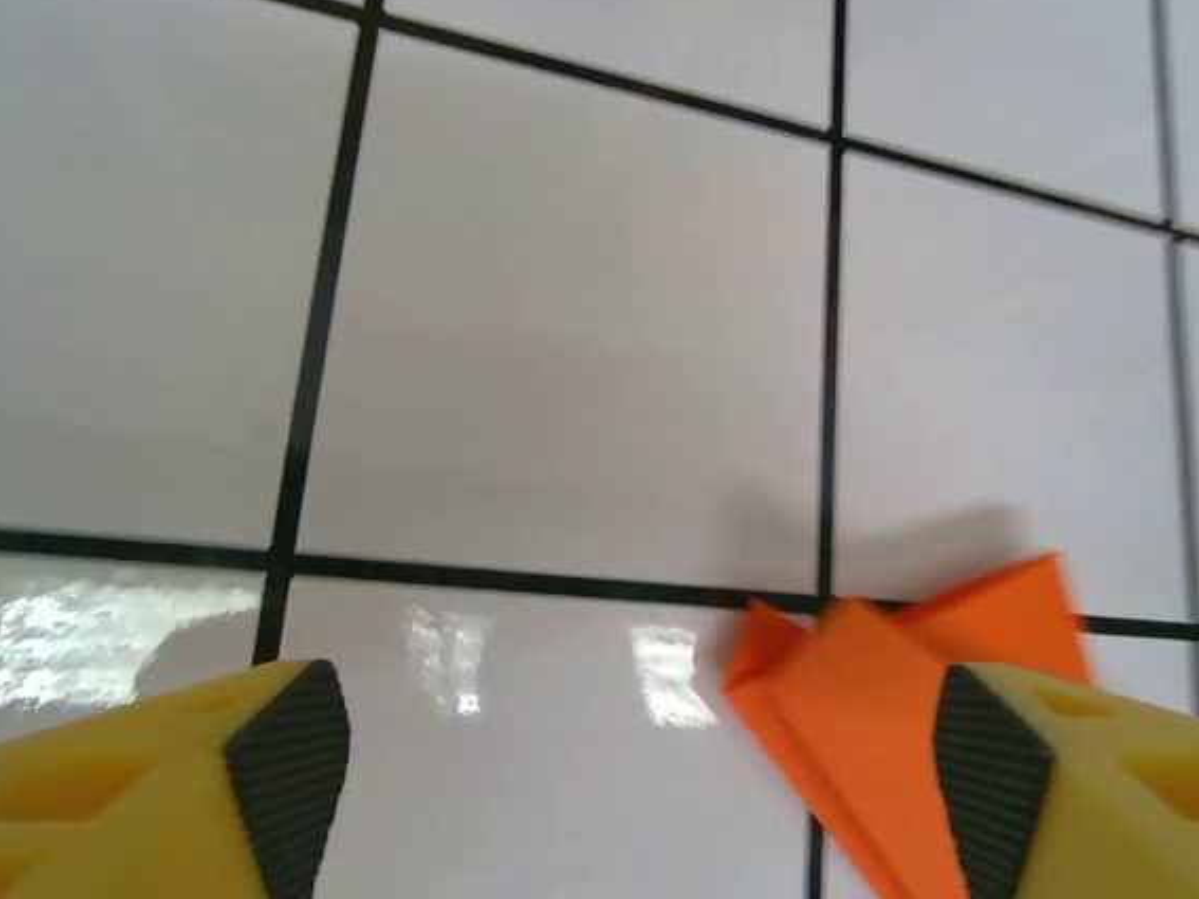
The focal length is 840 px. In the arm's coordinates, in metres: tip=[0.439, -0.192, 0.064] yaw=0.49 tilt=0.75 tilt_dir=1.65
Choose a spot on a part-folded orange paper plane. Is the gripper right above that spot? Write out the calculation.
Part-folded orange paper plane: pixel (836, 699)
Going straight down, the gripper lands at: (528, 659)
Error right in the image ≈ 0.053 m
Error up in the image ≈ -0.008 m
Image right, in the arm's axes = (cos(yaw), sin(yaw)) = (cos(0.49), sin(0.49)) = (0.882, 0.471)
Image up, in the arm's axes = (-sin(yaw), cos(yaw)) = (-0.471, 0.882)
Move = error right × image right + error up × image up = 0.053 × (0.882, 0.471) + (-0.008) × (-0.471, 0.882) = (0.051, 0.018) m
New position = tip + move = (0.439, -0.192) + (0.051, 0.018) = (0.490, -0.174) m
Distance to move = √(0.051² + 0.018²) = 0.054 m
Lined up (within 0.02 m)? 0.054 ≥ 0.02, so no
